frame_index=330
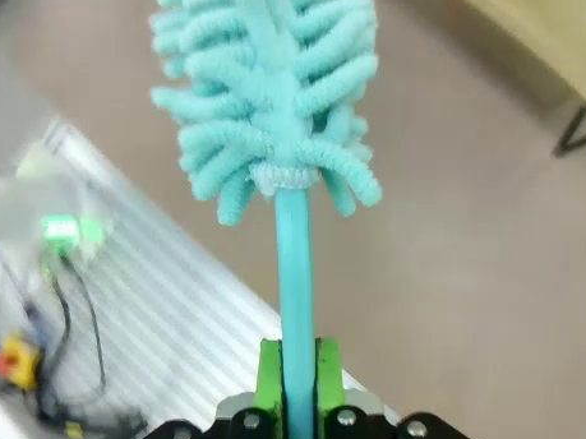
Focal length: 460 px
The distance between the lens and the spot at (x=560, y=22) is 15.0 inches.
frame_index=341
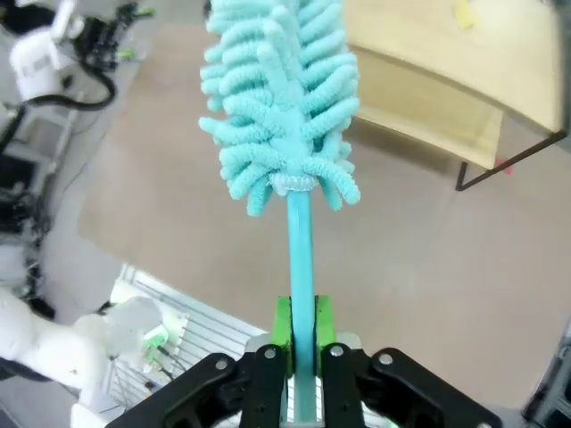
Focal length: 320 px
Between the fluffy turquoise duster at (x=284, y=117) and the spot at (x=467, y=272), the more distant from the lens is the spot at (x=467, y=272).
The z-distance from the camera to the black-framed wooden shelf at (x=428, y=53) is 10.2 inches.
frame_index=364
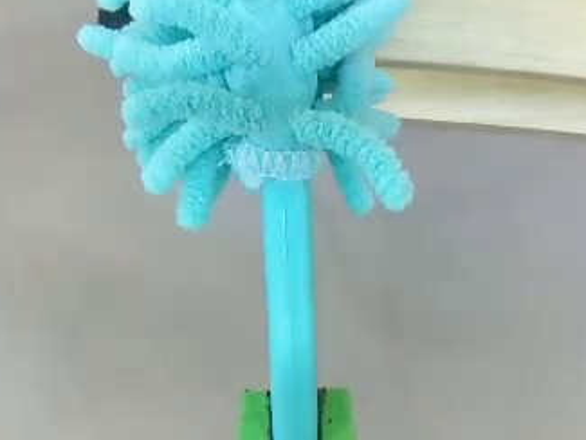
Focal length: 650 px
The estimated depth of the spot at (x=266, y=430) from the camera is 4.9 inches.
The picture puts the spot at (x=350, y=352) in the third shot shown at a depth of 21.6 inches.
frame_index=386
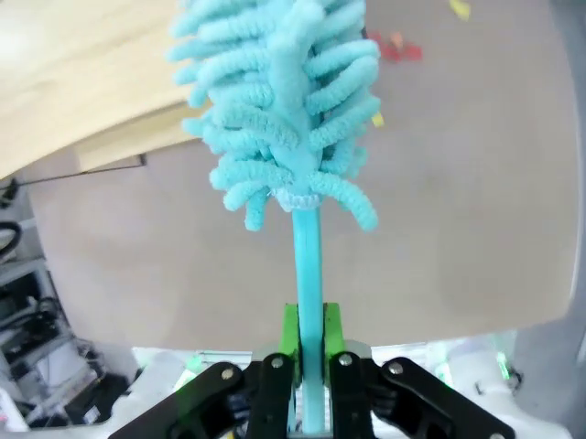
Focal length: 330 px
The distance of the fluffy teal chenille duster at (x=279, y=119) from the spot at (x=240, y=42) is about 1.3 inches.
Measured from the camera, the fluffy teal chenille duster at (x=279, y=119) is 3.9 inches away.
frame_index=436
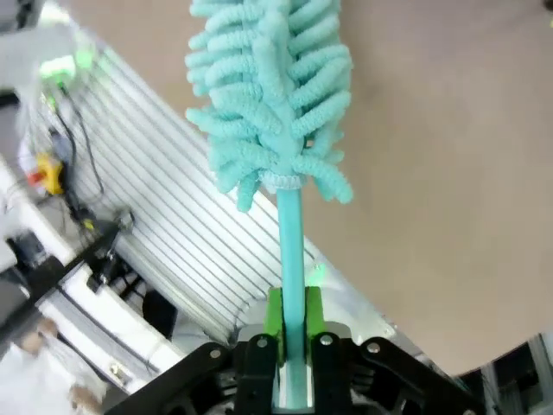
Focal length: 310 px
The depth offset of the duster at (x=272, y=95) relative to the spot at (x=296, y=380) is -1.2 inches.
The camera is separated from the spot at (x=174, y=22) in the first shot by 4.4 inches.
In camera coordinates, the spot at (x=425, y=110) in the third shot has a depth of 14.5 inches.
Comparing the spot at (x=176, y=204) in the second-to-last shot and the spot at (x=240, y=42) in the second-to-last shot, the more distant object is the spot at (x=176, y=204) in the second-to-last shot.
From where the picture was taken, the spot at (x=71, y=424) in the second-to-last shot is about 63.2 inches away.
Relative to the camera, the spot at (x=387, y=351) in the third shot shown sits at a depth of 21.5 inches.
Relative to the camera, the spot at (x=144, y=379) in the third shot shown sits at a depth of 22.6 inches.
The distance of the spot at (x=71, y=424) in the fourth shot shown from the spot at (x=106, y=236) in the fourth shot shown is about 78.2 inches.
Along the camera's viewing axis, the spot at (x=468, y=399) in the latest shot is 2.7 inches out.
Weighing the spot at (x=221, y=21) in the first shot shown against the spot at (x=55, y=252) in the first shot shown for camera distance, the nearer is the spot at (x=221, y=21) in the first shot shown.
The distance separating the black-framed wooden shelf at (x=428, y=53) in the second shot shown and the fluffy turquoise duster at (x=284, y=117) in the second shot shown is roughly 9.6 inches.
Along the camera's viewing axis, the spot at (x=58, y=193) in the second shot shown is 72.7 inches out.
